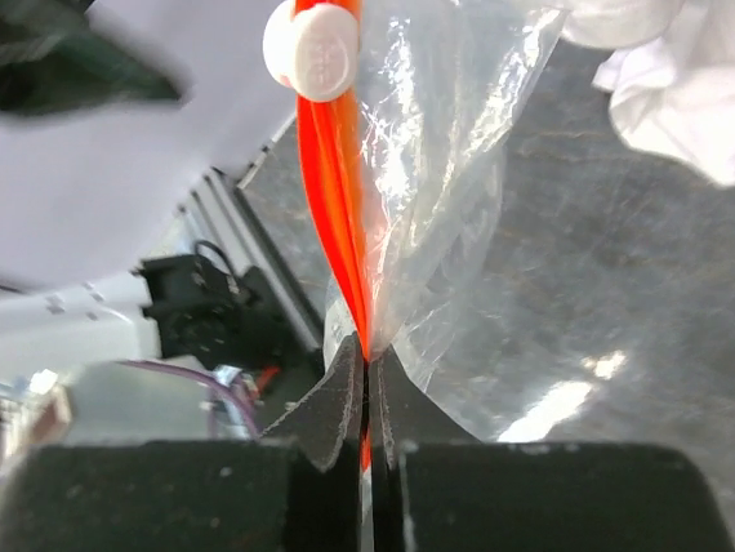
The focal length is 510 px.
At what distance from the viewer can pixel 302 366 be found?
1.604 feet

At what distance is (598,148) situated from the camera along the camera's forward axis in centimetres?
38.9

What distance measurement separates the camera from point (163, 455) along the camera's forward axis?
3.4cm

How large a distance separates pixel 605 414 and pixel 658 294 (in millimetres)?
88

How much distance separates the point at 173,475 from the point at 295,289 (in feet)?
1.687

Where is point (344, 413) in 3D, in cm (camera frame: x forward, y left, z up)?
(8.9, 0.4, -2.4)

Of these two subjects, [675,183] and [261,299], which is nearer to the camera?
[675,183]

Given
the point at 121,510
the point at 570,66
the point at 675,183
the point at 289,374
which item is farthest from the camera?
the point at 289,374

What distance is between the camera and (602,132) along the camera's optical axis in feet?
1.284

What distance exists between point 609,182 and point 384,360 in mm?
324

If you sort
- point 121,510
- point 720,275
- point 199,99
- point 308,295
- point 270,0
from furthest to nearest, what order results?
1. point 199,99
2. point 270,0
3. point 308,295
4. point 720,275
5. point 121,510

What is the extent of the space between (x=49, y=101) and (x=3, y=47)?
0.020 m

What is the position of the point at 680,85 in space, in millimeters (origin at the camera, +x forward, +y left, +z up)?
(342, -216, 131)

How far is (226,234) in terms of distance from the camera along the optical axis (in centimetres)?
65.0

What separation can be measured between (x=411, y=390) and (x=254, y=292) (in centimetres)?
48.2

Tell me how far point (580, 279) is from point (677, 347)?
7.8cm

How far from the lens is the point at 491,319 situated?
39.8cm

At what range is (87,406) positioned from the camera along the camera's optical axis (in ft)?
2.354

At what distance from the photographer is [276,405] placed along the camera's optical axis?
493 millimetres

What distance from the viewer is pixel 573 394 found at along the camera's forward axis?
0.344m

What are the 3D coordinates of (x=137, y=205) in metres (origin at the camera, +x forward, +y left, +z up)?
(0.709, 0.323, 0.099)

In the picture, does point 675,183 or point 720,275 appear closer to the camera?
point 720,275

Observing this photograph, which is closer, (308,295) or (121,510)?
(121,510)
